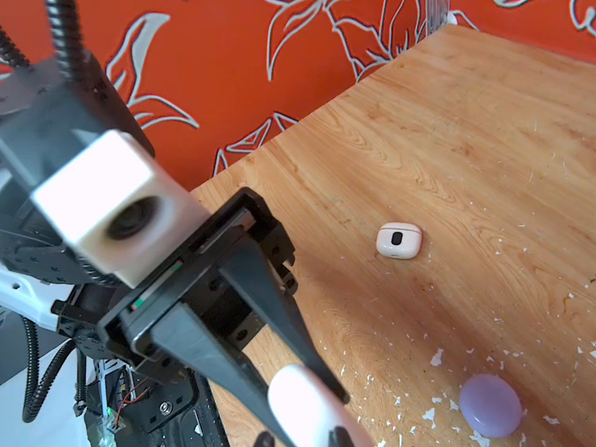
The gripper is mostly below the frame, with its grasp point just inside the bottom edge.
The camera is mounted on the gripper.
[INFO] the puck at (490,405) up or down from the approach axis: down
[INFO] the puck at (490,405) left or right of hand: right
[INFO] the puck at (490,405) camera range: 30.3 centimetres
